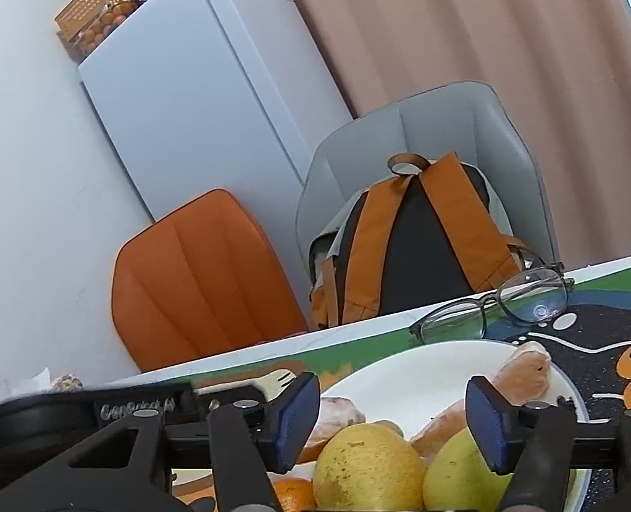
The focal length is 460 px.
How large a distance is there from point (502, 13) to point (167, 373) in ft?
4.186

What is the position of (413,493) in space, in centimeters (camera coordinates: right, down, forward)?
(4.3, 11.2, 19.3)

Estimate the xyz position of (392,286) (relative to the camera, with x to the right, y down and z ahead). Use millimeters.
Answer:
(111, 44, 658)

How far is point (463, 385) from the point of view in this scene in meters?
0.274

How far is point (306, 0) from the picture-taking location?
1304 mm

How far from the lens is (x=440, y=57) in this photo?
127.5 centimetres

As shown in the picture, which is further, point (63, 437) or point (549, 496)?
point (63, 437)

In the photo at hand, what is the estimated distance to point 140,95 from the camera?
3.705 feet

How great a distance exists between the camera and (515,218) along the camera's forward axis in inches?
24.48

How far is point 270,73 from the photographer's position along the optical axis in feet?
3.329

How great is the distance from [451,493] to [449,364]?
12.8cm

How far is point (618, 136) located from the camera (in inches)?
45.33

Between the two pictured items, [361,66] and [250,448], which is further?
[361,66]

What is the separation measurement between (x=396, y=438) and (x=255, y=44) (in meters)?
0.988

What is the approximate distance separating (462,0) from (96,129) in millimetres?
1138

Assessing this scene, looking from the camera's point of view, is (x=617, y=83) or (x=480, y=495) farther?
(x=617, y=83)

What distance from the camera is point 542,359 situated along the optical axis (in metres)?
0.208
